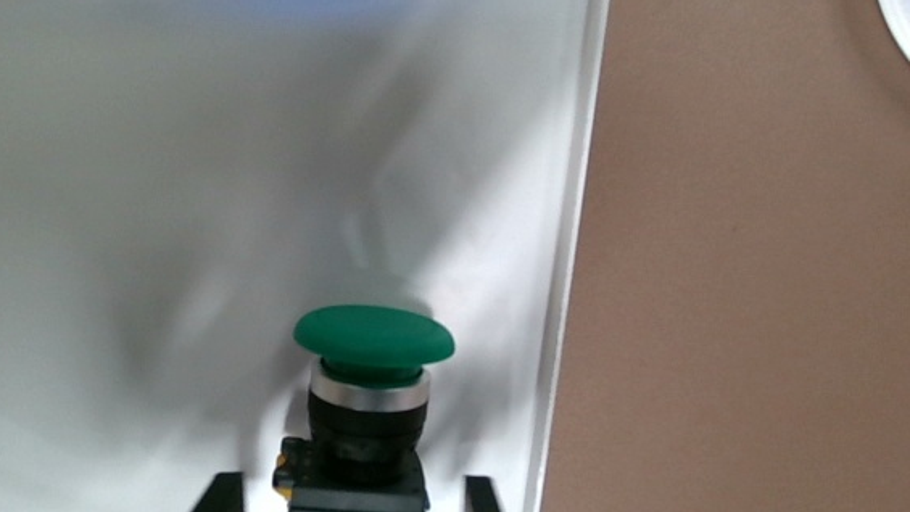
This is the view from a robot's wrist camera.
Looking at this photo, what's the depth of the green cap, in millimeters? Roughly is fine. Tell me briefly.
Depth: 158 millimetres.
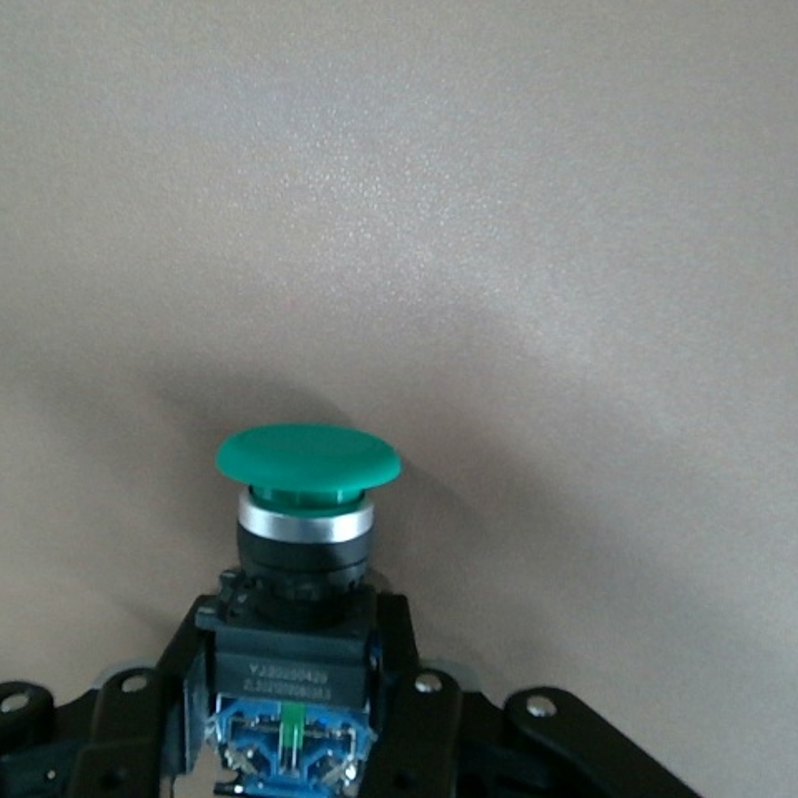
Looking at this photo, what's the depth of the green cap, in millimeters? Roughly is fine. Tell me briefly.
Depth: 128 millimetres.
